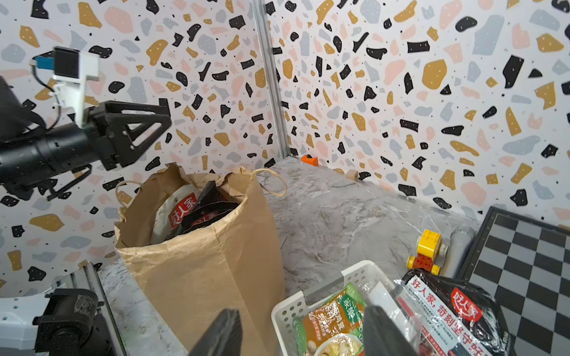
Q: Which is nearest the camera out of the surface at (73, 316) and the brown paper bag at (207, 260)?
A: The brown paper bag at (207, 260)
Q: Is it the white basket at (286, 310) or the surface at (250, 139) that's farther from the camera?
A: The surface at (250, 139)
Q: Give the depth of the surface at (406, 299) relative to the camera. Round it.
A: 17 inches
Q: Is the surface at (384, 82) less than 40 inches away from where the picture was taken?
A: Yes
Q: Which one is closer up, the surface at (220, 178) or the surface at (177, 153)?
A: The surface at (220, 178)
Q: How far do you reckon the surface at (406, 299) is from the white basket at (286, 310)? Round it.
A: 8 inches
